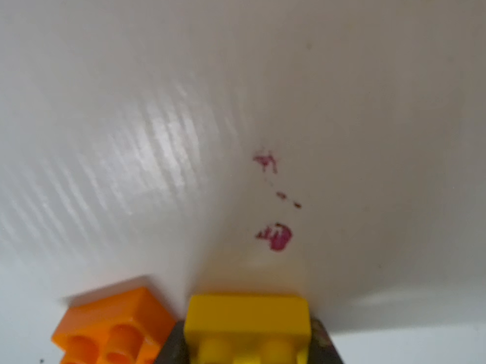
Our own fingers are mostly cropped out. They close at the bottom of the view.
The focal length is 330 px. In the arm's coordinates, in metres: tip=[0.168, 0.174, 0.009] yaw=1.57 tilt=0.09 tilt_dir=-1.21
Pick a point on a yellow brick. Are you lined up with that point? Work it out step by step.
Yellow brick: at (247, 313)
Where the gripper would land: (246, 344)
Error right in the image ≈ 0.001 m
Error up in the image ≈ 0.013 m
Image right, in the arm's axes = (cos(yaw), sin(yaw)) = (cos(1.57), sin(1.57)) = (0.001, 1.000)
Image up, in the arm's axes = (-sin(yaw), cos(yaw)) = (-1.000, 0.001)
Move = error right * image right + error up * image up = 0.001 * (0.001, 1.000) + 0.013 * (-1.000, 0.001) = (-0.013, 0.001) m
Goal = tip + move = (0.168, 0.174) + (-0.013, 0.001) = (0.155, 0.175) m
Distance to move = sqrt((-0.013)^2 + 0.001^2) = 0.013 m
Lined up (within 0.02 m)? 0.013 < 0.02, so yes
